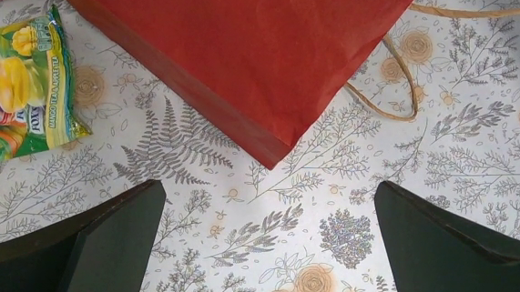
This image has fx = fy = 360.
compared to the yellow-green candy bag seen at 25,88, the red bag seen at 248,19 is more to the right in this shot.
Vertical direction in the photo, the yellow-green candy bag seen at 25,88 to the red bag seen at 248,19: up.
